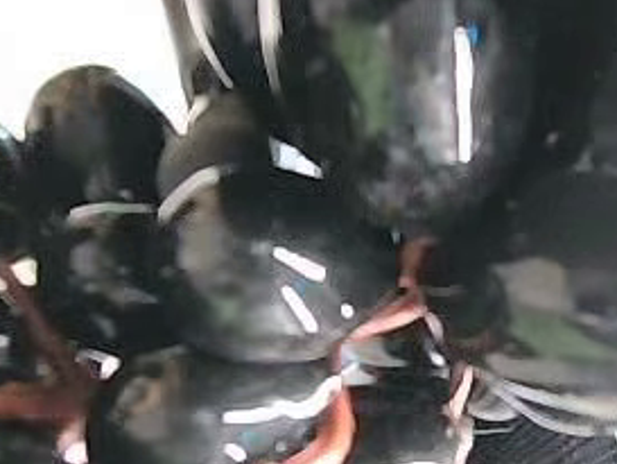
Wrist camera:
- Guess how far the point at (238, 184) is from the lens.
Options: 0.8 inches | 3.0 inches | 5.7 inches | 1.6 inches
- 3.0 inches
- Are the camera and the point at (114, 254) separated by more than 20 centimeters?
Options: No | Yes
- No
